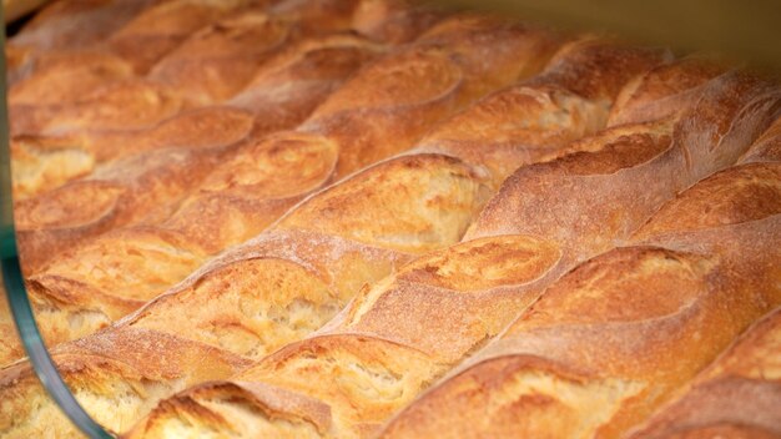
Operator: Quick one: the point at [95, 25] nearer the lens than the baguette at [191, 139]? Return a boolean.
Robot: False
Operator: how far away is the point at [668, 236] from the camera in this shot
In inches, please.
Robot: It's 39.3 inches away.
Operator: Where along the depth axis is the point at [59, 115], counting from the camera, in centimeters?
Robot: It's about 135.5 centimeters away.
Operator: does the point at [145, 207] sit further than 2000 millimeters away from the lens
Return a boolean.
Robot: False
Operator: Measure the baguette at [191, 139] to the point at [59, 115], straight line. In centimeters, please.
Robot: It's about 14.2 centimeters.
